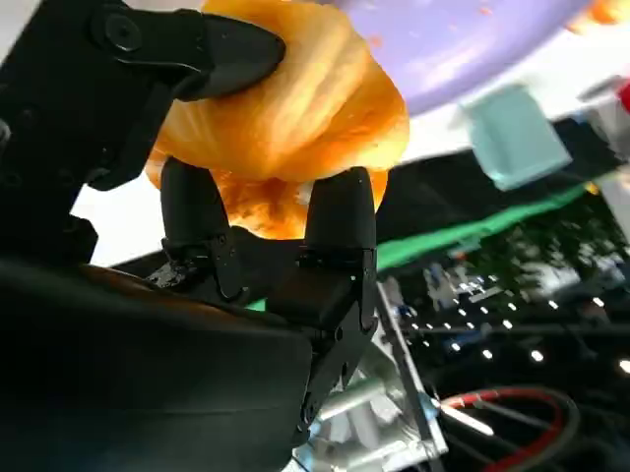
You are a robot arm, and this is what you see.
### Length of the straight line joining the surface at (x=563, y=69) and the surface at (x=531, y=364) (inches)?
Approx. 197.6 inches.

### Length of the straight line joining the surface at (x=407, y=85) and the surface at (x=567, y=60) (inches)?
Approx. 9.2 inches.

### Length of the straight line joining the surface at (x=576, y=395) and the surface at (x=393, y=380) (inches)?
Approx. 153.6 inches.

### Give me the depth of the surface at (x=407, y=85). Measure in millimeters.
Approx. 321 millimeters.

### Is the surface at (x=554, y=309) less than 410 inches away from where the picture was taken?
Yes.

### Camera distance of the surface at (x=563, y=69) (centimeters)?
Approx. 44.0 centimeters.

